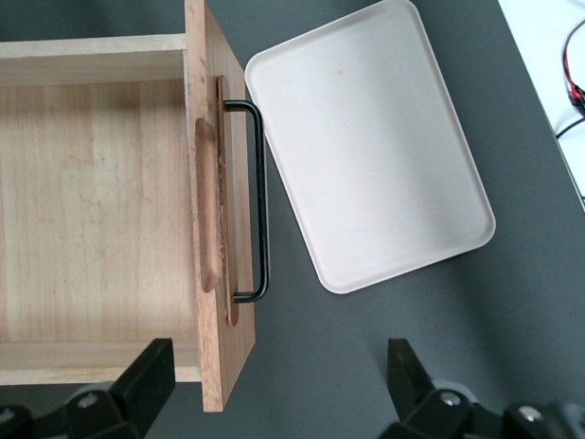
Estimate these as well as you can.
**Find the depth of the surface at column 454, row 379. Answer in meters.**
Roughly 0.541 meters

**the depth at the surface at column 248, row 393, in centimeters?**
Roughly 57.9 centimeters

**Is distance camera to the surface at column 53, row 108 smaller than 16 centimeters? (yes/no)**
No

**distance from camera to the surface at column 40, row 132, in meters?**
Roughly 0.374 meters

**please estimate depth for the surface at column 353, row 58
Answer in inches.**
Roughly 21.2 inches

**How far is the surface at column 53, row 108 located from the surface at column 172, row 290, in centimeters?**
Roughly 22.2 centimeters

